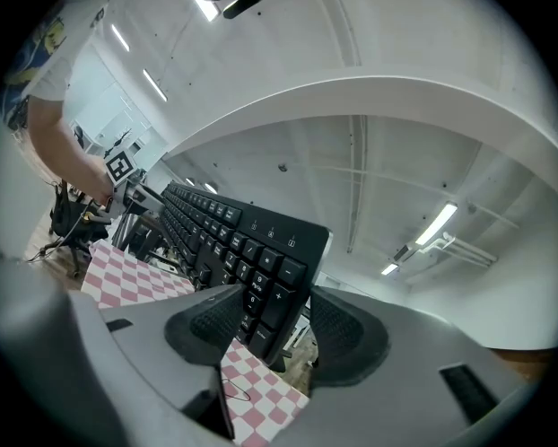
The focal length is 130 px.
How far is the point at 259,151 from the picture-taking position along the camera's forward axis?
11.711 feet

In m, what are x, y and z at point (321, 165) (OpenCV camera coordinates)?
(0.984, -1.330, 2.902)

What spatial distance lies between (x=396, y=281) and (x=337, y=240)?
3.13 metres

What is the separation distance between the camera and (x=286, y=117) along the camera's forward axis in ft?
3.00

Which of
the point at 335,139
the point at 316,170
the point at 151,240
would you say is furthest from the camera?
the point at 316,170

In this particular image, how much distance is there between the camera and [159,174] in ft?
19.41

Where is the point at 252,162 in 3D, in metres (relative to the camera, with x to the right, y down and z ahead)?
(-0.858, -1.997, 4.124)

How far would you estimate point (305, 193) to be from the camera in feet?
13.70

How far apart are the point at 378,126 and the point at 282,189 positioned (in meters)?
3.58

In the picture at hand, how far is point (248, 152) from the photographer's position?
3813 millimetres

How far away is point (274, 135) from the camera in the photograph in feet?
9.41

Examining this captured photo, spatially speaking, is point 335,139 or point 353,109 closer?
point 353,109

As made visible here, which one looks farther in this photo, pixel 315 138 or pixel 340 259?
pixel 340 259

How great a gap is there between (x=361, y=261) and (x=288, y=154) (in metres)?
5.60

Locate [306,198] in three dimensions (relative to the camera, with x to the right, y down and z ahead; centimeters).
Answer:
(90.7, -81.7, 440.0)

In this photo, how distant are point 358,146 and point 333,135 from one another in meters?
0.50

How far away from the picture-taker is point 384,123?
133.8 centimetres

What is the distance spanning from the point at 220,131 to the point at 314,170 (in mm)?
2317

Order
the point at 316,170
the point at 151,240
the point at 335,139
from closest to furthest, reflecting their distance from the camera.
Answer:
the point at 151,240 < the point at 335,139 < the point at 316,170

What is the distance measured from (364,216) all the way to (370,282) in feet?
11.57

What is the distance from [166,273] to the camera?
2.639 feet

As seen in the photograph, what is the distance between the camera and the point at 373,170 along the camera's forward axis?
2.10 meters

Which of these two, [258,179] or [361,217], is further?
[258,179]
